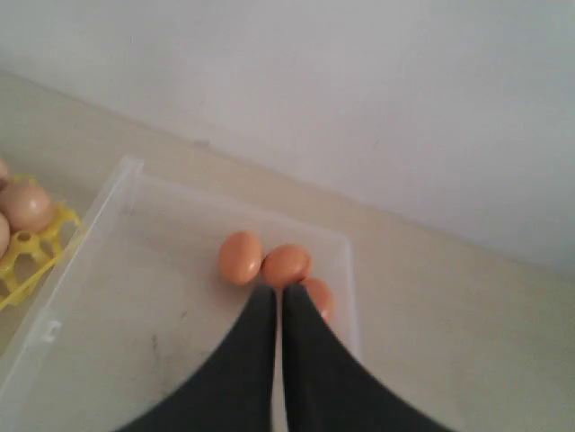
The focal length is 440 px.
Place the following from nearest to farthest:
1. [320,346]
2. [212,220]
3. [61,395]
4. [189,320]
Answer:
[320,346]
[61,395]
[189,320]
[212,220]

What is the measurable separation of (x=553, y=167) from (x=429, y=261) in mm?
191

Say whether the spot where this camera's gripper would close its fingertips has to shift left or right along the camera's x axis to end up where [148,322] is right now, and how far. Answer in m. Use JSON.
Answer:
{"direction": "left", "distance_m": 0.123}

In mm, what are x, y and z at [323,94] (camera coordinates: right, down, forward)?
(46, -126, 539)

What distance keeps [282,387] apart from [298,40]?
0.457m

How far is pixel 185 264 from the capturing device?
463 mm

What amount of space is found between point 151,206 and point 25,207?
5.63 inches

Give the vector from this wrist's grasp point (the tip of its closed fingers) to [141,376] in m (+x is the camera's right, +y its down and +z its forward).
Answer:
(-0.116, 0.112, 0.241)

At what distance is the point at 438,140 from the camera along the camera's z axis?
21.82 inches

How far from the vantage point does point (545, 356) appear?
54.5 cm

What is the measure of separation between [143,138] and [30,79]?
175 millimetres

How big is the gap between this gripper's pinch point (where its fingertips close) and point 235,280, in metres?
0.317

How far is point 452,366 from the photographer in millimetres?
482

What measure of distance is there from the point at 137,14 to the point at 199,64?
86mm

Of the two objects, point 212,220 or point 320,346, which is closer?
point 320,346

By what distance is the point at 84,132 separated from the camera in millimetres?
564

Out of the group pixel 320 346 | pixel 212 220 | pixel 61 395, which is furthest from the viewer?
pixel 212 220

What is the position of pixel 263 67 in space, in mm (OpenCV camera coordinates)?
(-27, -157, 532)

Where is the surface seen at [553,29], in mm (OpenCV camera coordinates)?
(268, -168, 447)

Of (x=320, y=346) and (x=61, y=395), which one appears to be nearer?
(x=320, y=346)

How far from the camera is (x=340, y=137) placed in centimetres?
57.4

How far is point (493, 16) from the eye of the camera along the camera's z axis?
17.73 inches

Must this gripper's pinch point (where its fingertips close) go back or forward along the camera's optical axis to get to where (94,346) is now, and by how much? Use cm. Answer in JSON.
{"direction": "forward", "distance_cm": 24.6}

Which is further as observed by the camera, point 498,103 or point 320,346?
point 498,103

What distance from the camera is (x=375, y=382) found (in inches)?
2.96

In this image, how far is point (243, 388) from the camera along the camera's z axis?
0.236ft

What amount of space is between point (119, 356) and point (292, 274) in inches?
6.73
